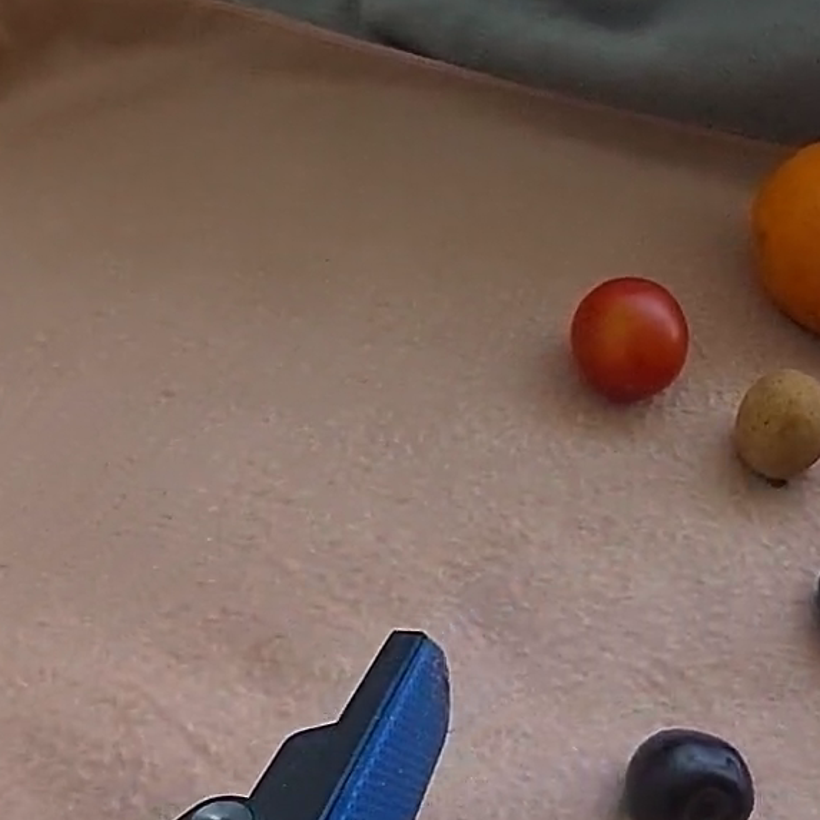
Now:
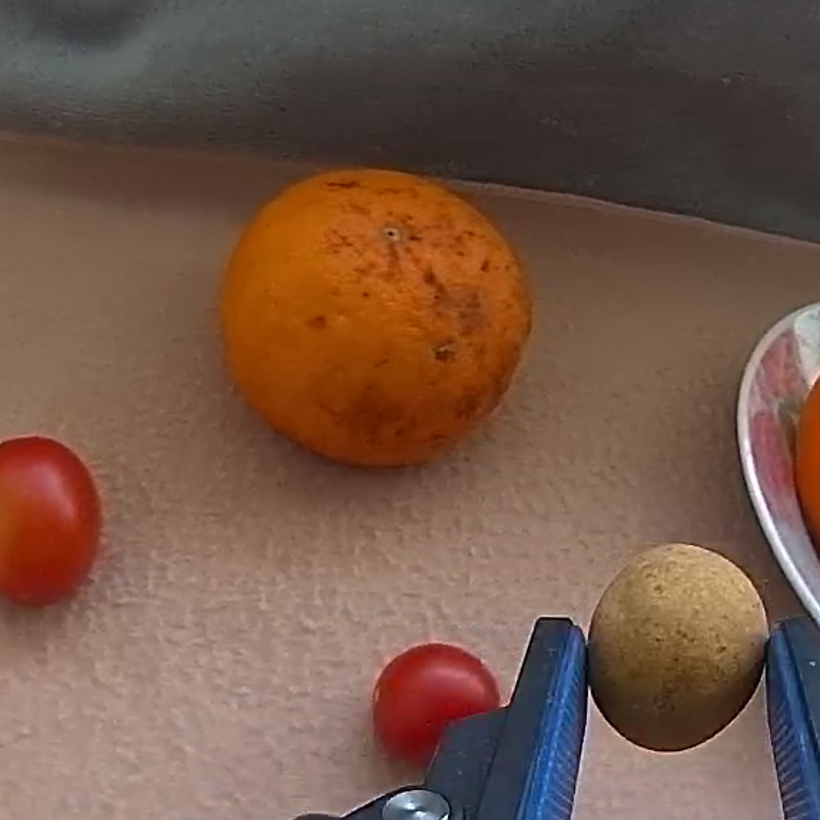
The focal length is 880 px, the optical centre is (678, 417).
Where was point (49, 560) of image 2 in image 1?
[656, 361]
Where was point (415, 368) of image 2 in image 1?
out of view
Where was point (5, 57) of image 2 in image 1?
[531, 26]
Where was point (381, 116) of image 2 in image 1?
out of view
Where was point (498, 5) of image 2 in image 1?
out of view
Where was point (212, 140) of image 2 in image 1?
[709, 115]
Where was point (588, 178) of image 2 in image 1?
out of view
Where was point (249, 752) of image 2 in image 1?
[797, 515]
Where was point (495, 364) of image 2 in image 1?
out of view
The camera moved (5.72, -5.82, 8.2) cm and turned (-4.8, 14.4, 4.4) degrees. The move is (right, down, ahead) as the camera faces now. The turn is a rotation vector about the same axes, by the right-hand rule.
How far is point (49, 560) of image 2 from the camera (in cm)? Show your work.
Same point in image 1: (656, 361)
Lens distortion: too large to triangulate
Estimated depth ≈ 13.5 cm
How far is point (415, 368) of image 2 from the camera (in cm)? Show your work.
Same point in image 1: out of view, so can't triangulate
Estimated depth ≈ 17.8 cm
